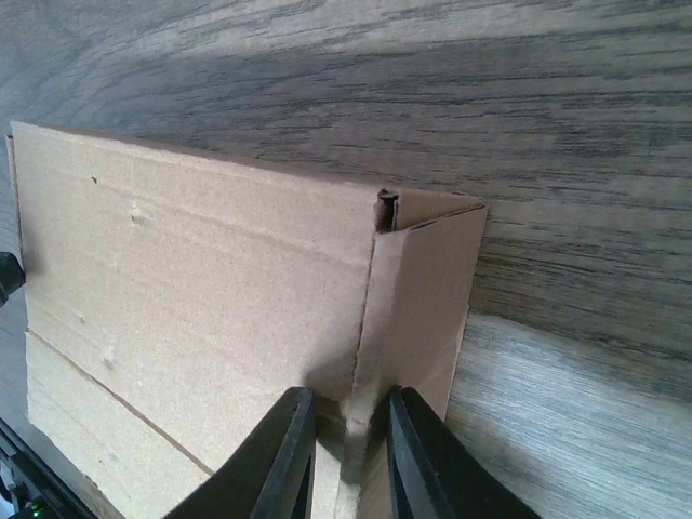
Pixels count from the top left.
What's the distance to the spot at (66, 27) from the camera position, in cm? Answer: 22.8 cm
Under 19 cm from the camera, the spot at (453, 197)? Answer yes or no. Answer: yes
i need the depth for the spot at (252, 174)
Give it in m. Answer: 0.092 m
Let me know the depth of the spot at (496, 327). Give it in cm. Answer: 11.7 cm
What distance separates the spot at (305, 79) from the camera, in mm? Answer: 140 mm
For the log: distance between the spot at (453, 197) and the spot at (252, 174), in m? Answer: 0.047 m
